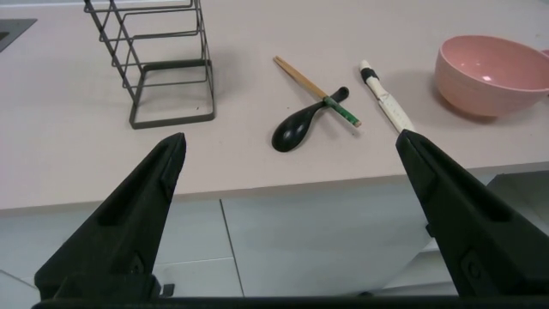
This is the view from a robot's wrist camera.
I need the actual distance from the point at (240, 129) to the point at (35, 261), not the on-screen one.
384mm

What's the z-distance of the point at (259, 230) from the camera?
411mm

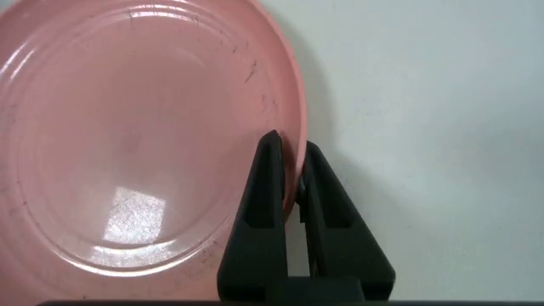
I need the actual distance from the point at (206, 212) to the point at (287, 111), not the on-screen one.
64mm

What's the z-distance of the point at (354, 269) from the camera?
67mm

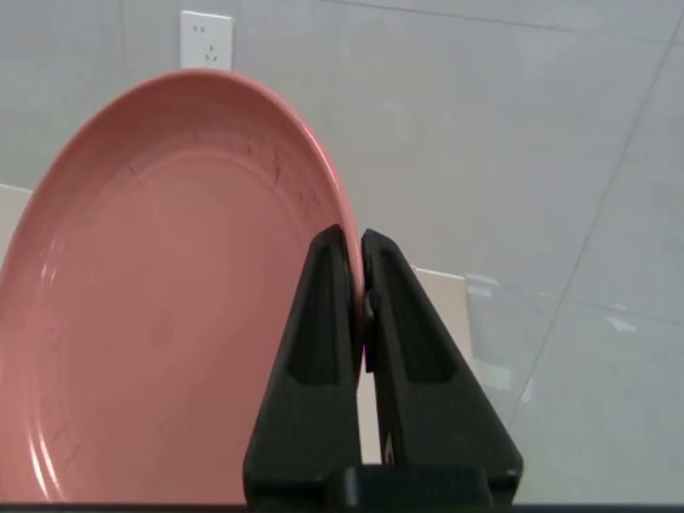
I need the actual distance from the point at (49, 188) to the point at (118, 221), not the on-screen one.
30mm

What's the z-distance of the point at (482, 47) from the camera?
610mm

